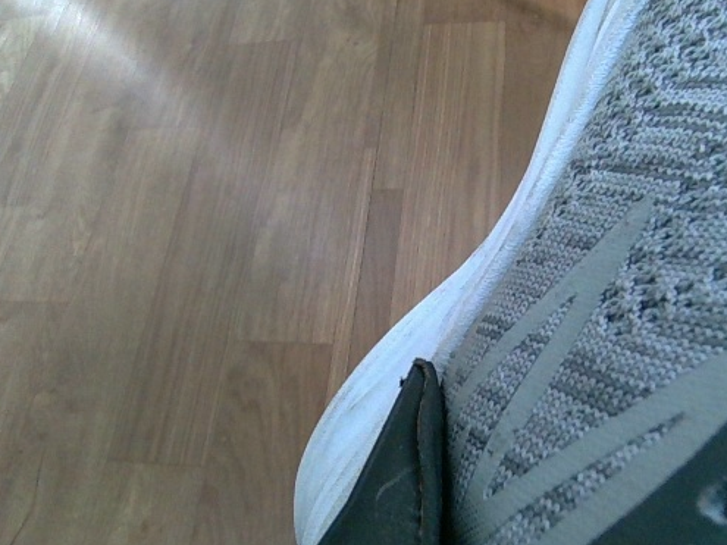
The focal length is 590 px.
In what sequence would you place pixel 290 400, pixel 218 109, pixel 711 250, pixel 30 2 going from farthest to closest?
pixel 30 2
pixel 218 109
pixel 290 400
pixel 711 250

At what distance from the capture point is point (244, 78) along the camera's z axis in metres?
0.73

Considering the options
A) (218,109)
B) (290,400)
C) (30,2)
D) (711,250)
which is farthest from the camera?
(30,2)

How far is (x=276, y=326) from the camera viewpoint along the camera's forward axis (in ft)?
1.96

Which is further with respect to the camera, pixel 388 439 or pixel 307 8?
pixel 307 8

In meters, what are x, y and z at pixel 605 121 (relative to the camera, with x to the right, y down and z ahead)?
(0.042, -0.026, 0.098)

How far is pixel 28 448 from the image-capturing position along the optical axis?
24.31 inches

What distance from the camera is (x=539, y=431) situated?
70 mm

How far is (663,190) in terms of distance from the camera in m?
0.08

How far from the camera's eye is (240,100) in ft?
2.37

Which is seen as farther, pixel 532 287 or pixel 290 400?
pixel 290 400

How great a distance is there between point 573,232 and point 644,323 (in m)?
0.02

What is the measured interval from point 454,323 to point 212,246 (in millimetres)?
581

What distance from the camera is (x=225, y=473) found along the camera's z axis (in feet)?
1.82

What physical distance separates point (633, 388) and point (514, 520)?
0.02 meters

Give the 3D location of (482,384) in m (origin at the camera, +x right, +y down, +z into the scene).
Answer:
(0.017, 0.016, 0.083)

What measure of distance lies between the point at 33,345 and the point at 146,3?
0.51 metres

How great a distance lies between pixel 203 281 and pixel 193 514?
23.1cm

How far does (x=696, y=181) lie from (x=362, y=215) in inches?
21.46

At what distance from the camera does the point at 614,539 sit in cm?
5.6

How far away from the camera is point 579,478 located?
0.207ft

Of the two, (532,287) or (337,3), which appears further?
(337,3)

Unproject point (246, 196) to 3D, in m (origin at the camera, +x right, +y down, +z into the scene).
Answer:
(-0.132, -0.087, 0.667)
